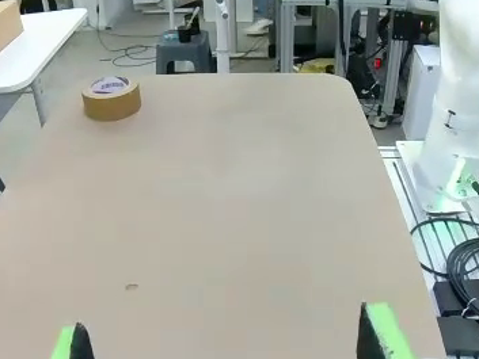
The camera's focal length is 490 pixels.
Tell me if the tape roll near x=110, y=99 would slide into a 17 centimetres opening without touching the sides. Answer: Yes.
